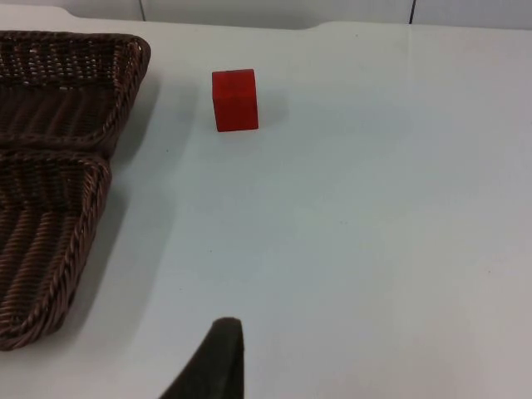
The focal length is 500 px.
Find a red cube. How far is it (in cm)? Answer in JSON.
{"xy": [233, 86], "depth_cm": 55.9}
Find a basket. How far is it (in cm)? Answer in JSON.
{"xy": [52, 191], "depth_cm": 48.8}
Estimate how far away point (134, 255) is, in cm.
47.6
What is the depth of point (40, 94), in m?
0.619
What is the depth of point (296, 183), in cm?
52.9
